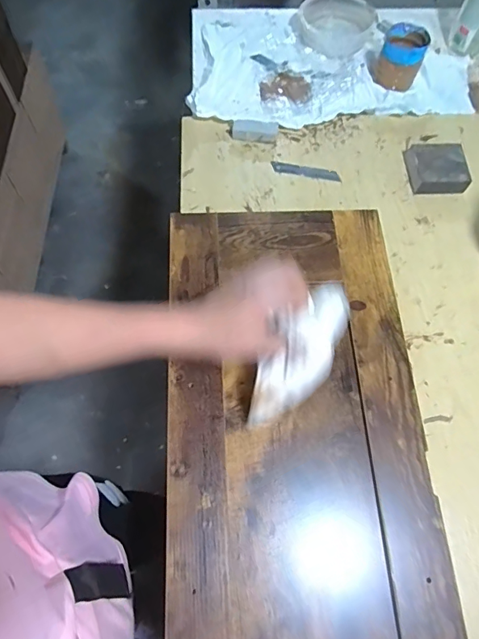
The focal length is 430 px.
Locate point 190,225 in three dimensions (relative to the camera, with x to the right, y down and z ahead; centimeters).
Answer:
(-6.4, -12.3, 57.0)

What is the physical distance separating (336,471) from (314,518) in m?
0.054

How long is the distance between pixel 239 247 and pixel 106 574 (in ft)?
1.277

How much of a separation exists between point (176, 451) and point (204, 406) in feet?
0.185

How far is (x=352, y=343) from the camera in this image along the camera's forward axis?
506mm

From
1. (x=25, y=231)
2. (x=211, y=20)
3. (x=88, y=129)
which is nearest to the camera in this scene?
(x=211, y=20)

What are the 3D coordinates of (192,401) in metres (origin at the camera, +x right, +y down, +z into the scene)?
(-0.052, 0.091, 0.472)

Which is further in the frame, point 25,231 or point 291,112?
point 25,231

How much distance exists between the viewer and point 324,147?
2.142ft

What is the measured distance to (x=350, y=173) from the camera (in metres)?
0.628

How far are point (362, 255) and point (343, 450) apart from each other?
0.246m

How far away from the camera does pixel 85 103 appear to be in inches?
74.16

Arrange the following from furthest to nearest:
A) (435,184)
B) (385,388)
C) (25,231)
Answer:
(25,231) → (435,184) → (385,388)

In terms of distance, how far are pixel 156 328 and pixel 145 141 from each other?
64.81 inches

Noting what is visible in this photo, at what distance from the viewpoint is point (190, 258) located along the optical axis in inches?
21.65

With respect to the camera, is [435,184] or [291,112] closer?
[435,184]

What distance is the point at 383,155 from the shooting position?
649 mm

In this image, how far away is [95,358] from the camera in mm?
375

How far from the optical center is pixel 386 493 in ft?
1.449

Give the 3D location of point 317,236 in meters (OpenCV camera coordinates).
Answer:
(0.100, -0.106, 0.567)

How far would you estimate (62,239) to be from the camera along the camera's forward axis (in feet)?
5.455

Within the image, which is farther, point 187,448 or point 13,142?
point 13,142

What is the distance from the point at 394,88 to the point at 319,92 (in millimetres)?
122
